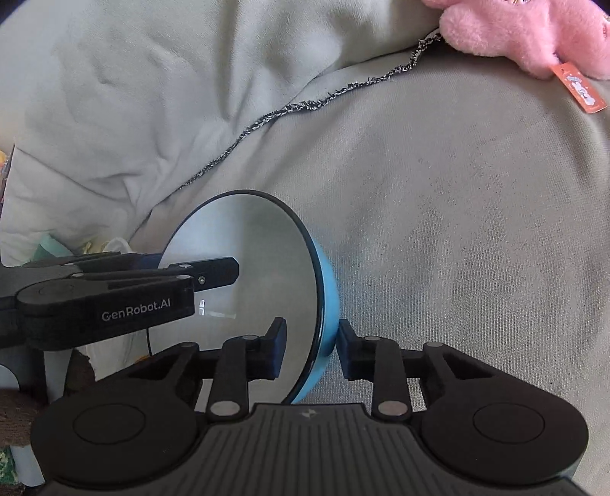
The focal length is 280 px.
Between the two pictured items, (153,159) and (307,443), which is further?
(153,159)

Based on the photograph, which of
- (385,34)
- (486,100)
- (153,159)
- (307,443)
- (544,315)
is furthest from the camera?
(153,159)

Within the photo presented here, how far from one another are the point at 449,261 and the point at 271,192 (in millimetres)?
158

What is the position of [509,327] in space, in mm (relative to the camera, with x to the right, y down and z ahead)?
(114, 39, 131)

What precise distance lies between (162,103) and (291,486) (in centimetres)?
35.8

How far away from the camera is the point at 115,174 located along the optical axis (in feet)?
1.17

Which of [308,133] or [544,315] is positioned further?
[308,133]

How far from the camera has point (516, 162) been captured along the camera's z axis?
0.15 meters

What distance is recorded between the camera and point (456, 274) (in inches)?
6.11

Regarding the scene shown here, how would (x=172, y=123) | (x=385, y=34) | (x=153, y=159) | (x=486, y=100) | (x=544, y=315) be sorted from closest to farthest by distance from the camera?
(x=544, y=315) < (x=486, y=100) < (x=385, y=34) < (x=172, y=123) < (x=153, y=159)

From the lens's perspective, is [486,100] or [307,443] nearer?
[307,443]

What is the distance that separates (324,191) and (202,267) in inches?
4.30

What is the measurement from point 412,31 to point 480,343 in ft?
0.89

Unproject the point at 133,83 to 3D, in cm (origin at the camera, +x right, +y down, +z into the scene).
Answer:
(-19.7, -19.6, 23.0)

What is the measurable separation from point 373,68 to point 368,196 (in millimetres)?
147

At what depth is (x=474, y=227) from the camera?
0.511 feet

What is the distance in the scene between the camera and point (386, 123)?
0.678 feet

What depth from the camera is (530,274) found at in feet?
0.43

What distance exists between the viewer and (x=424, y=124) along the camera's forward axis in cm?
19.0

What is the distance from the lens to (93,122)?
0.26 m

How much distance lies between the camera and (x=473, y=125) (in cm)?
16.9

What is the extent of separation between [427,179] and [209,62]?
0.24 metres

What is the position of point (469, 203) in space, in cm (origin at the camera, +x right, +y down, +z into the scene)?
(10.2, -3.5, 16.1)
